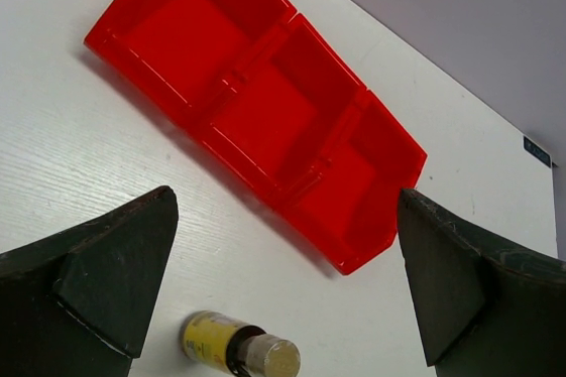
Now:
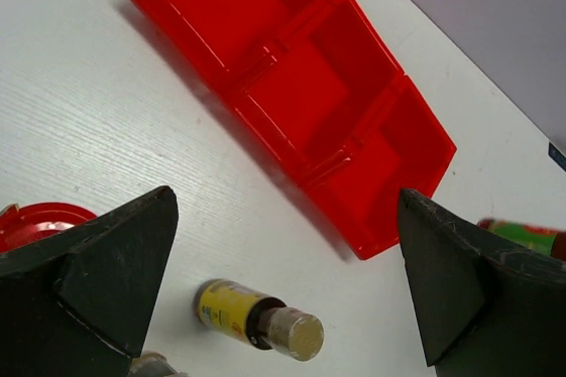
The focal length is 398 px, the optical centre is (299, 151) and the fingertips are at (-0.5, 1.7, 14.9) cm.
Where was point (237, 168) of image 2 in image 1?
[211, 199]
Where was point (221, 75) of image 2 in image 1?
[185, 110]
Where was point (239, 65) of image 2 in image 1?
[201, 99]
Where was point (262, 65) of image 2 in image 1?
[224, 96]
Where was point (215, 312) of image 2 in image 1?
[198, 346]
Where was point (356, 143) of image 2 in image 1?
[324, 162]
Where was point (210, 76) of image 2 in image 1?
[174, 112]
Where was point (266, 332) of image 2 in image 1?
[244, 362]
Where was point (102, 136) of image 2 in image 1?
[72, 183]
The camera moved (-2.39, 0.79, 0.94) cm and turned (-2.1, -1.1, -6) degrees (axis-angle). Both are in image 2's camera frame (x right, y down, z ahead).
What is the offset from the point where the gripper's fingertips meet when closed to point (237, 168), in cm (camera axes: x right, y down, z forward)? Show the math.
Match in image 1: (211, 199)
Lens distortion: small
Without the rotation = (211, 199) rotated by (2.1, 1.1, 6) degrees = (216, 175)
Shift in x = 216 - 237 = -21 px
Pixels from centre = 216 - 299 = -83 px
Depth = (focal length * move right - pixels from centre * move ahead) / shift = (398 * (-2.39) - (-83) * 0.94) / (-21) = (-951.22 - (-78.02)) / (-21) = -873.2 / (-21) = 41.6 cm
Right of the camera = (x - centre x) * depth / focal length = (237 - 299) * 41.6 / 398 = -6.5 cm
Down from the camera = (y - centre y) * depth / focal length = (168 - 151) * 41.6 / 398 = 1.8 cm
Offset = (right, down, depth) - fingertips = (-6.5, 1.8, 41.6) - (-0.5, 1.7, 14.9) = (-6.0, 0.1, 26.7) cm
Between the fingers? no
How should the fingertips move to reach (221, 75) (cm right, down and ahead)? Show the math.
Match in image 1: (185, 110)
Lens distortion: small
Without the rotation = (185, 110) rotated by (2.1, 1.1, 6) degrees = (198, 84)
Shift in x = 198 - 221 = -23 px
Pixels from centre = 198 - 299 = -101 px
Depth = (focal length * move right - pixels from centre * move ahead) / shift = (398 * (-2.39) - (-101) * 0.94) / (-23) = (-951.22 - (-94.94)) / (-23) = -856.28 / (-23) = 37.2 cm
Right of the camera = (x - centre x) * depth / focal length = (221 - 299) * 37.2 / 398 = -7.3 cm
Down from the camera = (y - centre y) * depth / focal length = (75 - 151) * 37.2 / 398 = -7.1 cm
Offset = (right, down, depth) - fingertips = (-7.3, -7.1, 37.2) - (-0.5, 1.7, 14.9) = (-6.8, -8.8, 22.3) cm
Between the fingers? no
